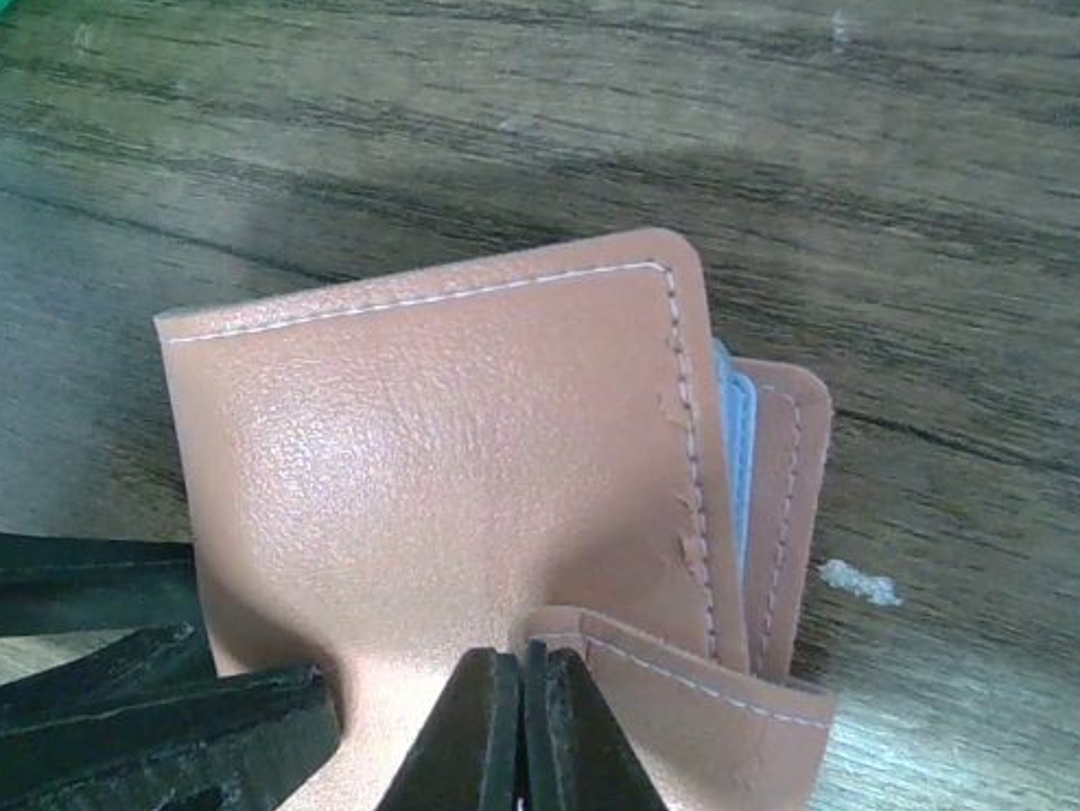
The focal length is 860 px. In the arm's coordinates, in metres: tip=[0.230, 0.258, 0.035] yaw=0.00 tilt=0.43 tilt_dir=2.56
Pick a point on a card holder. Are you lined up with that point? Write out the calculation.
Card holder: pixel (425, 460)
Going straight down, the gripper lands at: (529, 689)
Error right in the image ~ -0.014 m
Error up in the image ~ 0.025 m
Image right, in the arm's axes = (cos(yaw), sin(yaw)) = (cos(0.00), sin(0.00)) = (1.000, 0.000)
Image up, in the arm's axes = (-sin(yaw), cos(yaw)) = (0.000, 1.000)
Move = error right * image right + error up * image up = -0.014 * (1.000, 0.000) + 0.025 * (0.000, 1.000) = (-0.014, 0.025) m
Goal = tip + move = (0.230, 0.258) + (-0.014, 0.025) = (0.216, 0.283) m
Distance to move = sqrt((-0.014)**2 + 0.025**2) = 0.029 m
Lined up (within 0.02 m)? 0.029 >= 0.02, so no
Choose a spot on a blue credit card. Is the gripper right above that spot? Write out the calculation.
Blue credit card: pixel (731, 460)
Going straight down, the gripper lands at: (529, 689)
Error right in the image ~ 0.020 m
Error up in the image ~ 0.026 m
Image right, in the arm's axes = (cos(yaw), sin(yaw)) = (cos(0.00), sin(0.00)) = (1.000, 0.000)
Image up, in the arm's axes = (-sin(yaw), cos(yaw)) = (0.000, 1.000)
Move = error right * image right + error up * image up = 0.020 * (1.000, 0.000) + 0.026 * (0.000, 1.000) = (0.020, 0.026) m
Goal = tip + move = (0.230, 0.258) + (0.020, 0.026) = (0.250, 0.284) m
Distance to move = sqrt(0.020**2 + 0.026**2) = 0.033 m
Lined up (within 0.02 m)? 0.033 >= 0.02, so no
